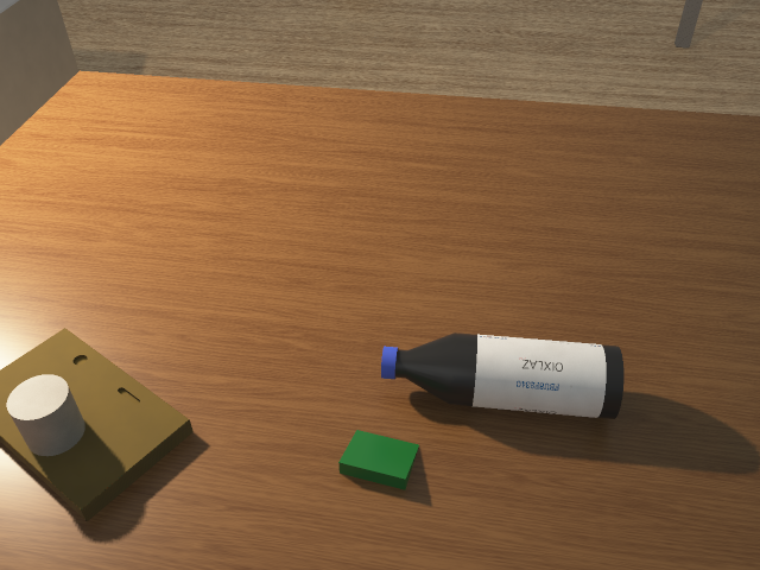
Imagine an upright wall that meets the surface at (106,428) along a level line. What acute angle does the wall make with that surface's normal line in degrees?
0

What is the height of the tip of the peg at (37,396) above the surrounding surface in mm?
50

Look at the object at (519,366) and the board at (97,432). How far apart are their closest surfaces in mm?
177

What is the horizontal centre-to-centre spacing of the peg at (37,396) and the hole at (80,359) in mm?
87

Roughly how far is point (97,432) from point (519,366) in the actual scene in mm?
377

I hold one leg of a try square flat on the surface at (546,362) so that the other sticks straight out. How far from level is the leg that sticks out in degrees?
70

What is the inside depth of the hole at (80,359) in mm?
4

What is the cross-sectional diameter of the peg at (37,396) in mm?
49

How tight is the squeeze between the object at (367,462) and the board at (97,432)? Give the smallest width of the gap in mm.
143

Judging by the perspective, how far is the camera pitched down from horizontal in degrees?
42

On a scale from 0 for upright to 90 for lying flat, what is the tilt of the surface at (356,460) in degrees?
73

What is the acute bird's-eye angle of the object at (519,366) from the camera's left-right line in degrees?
7

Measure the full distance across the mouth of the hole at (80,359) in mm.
13

